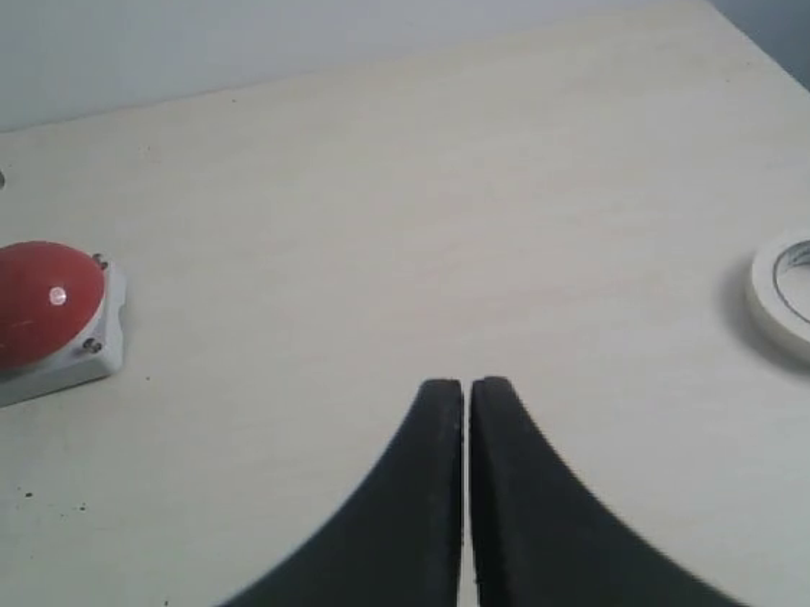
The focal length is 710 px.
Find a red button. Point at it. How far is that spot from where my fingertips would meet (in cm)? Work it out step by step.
Where the fingertips would meet: pixel (468, 432), depth ≈ 12.0 cm
Red button: pixel (52, 286), depth ≈ 42.6 cm
Forward = object depth − fingertip depth = 42.6 − 12.0 = 30.6 cm
Right of the fingertips ≈ -24.3 cm
Down from the fingertips ≈ -0.2 cm
Straight-line distance = √(forward² + right² + down²) = √(30.6² + (-24.3)² + (-0.2)²) = 39.1 cm
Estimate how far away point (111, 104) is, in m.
0.672
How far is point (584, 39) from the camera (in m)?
0.701
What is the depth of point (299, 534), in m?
0.369
